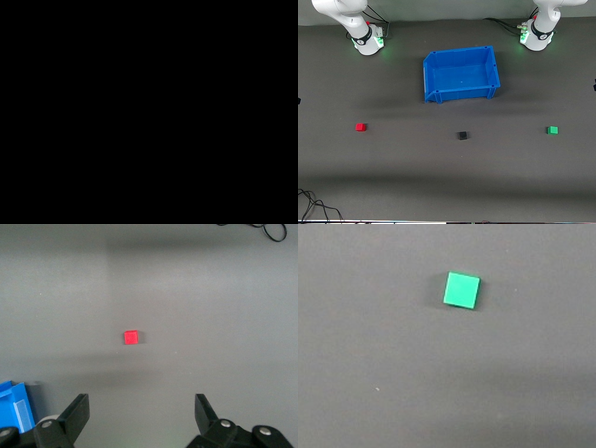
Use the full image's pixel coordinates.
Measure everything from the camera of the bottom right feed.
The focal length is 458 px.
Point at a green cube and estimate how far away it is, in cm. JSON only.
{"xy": [462, 291], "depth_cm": 52.1}
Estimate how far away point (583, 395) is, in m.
0.582
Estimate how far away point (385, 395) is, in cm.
58.3
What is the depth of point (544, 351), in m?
0.569
